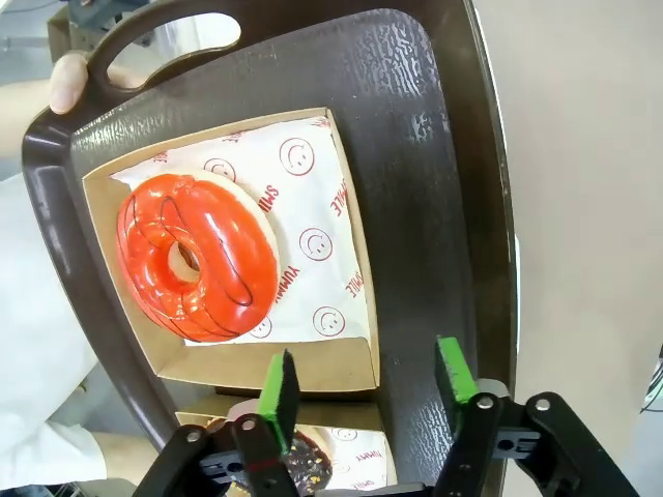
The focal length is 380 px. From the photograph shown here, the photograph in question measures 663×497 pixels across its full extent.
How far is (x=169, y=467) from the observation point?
8.3 centimetres

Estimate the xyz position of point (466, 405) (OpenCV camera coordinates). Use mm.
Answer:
(40, 42, 95)

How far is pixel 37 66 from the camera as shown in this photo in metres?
1.172

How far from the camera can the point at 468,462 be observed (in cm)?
7.4

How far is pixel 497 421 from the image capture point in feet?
0.286

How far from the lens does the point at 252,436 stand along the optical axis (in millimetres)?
90

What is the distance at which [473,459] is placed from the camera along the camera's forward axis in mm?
75

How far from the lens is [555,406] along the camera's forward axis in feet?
0.294

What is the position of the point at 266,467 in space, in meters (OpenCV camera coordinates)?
(-0.014, 0.051, 0.080)

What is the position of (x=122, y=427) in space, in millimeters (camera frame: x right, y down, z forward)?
(-1173, 991, 1807)

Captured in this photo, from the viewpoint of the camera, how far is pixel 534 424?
0.086m

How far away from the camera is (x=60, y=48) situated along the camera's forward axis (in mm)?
1110
